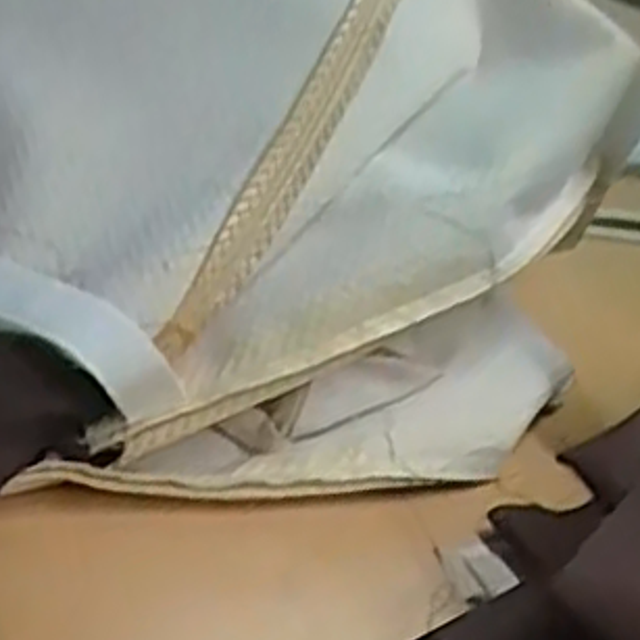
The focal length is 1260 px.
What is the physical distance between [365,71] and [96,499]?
0.700ft

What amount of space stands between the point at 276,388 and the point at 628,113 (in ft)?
0.676

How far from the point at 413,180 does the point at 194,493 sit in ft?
0.516

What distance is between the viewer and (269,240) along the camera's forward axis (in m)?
0.511

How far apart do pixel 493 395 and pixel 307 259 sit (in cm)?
10.6

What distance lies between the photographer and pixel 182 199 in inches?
20.14

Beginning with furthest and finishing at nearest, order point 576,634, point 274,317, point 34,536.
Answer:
point 274,317 > point 34,536 > point 576,634

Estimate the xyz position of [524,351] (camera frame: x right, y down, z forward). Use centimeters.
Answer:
(9.2, 1.4, 58.2)

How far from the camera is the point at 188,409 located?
0.489 metres

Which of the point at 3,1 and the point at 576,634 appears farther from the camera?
the point at 3,1

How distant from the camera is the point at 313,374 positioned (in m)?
0.506

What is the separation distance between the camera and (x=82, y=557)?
1.484 ft

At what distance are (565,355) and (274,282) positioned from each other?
0.522 ft

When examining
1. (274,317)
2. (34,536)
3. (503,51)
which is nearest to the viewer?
(34,536)

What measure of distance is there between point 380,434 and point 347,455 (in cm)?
2.1

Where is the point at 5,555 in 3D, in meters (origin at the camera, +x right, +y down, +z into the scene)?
(-0.115, 0.086, 0.450)

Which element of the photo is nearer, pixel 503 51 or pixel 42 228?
pixel 42 228

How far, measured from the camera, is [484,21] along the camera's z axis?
1.935ft

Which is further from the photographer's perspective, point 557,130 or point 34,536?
point 557,130

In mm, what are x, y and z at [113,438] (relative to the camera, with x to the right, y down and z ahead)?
(-82, 47, 491)

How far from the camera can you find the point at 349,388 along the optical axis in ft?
1.715

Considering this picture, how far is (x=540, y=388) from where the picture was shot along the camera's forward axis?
571 mm

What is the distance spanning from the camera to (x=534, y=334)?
0.592 meters
